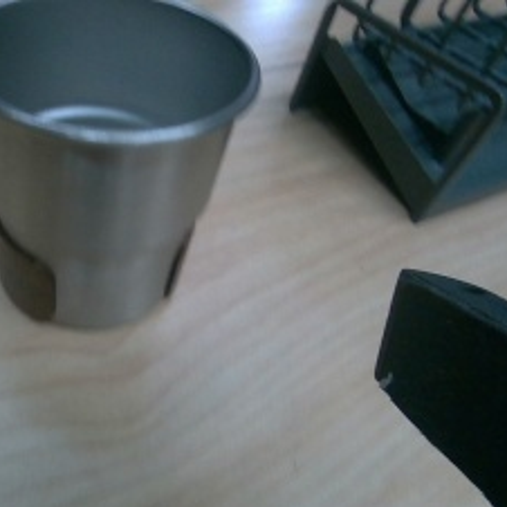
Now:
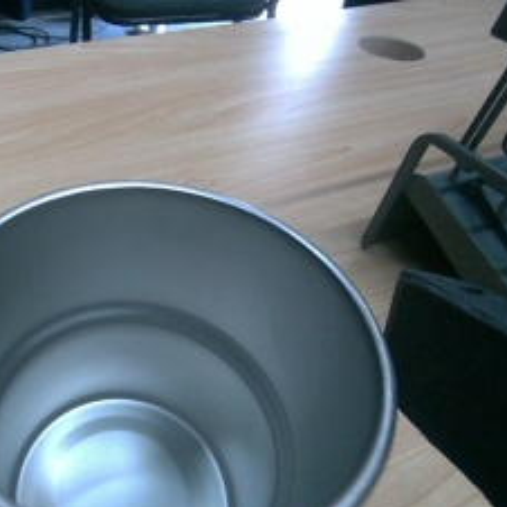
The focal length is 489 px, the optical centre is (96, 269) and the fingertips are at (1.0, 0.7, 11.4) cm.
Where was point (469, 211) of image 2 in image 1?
[369, 68]
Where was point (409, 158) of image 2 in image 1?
[324, 22]
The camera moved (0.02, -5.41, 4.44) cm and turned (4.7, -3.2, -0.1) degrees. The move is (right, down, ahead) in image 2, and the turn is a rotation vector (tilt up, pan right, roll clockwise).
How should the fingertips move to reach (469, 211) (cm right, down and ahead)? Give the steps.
In image 1: (369, 68)
Lens distortion: small
With the camera's turn undone = (369, 68) rotated by (-4.7, 3.2, 0.1) degrees = (397, 108)
Parallax in y = 108 − 211 = -103 px
Pixels from centre = 108 − 269 = -161 px
Depth = (focal length × move down − pixels from centre × move ahead) / parallax = (489 × (-5.41) − (-161) × 4.44) / (-103) = (-2645.49 − (-714.84)) / (-103) = -1930.65 / (-103) = 18.7 cm
Right of the camera ≈ 14.4 cm
Down from the camera ≈ -2.2 cm
From the fingertips = (right, down, depth) − fingertips = (14.4, -2.2, 18.7) − (1.0, 0.7, 11.4) = (13.4, -2.9, 7.3) cm
Would the fingertips close on that exact spot? no
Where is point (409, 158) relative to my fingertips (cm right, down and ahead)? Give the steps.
In image 1: (324, 22)
Lens distortion: small
With the camera's turn undone = (324, 22) rotated by (-4.7, 3.2, 0.1) degrees = (349, 65)
Parallax in y = 65 − 158 = -93 px
Pixels from centre = 65 − 269 = -204 px
Depth = (focal length × move down − pixels from centre × move ahead) / parallax = (489 × (-5.41) − (-204) × 4.44) / (-93) = (-2645.49 − (-905.76)) / (-93) = -1739.73 / (-93) = 18.7 cm
Right of the camera = (x − centre x) × depth / focal length = (409 − 96) × 18.7 / 489 = 12.0 cm
Down from the camera = (y − centre y) × depth / focal length = (158 − 269) × 18.7 / 489 = -4.2 cm
From the fingertips = (right, down, depth) − fingertips = (12.0, -4.2, 18.7) − (1.0, 0.7, 11.4) = (11.0, -4.9, 7.3) cm
Would the fingertips close on that exact spot? no
